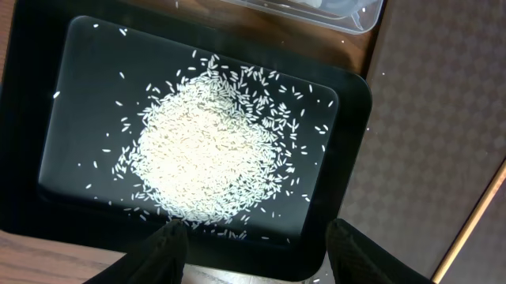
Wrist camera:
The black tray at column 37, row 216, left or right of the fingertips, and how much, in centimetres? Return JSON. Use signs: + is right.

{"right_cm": -18.0}

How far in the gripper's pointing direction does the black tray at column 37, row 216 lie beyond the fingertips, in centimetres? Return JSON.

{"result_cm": 9.1}

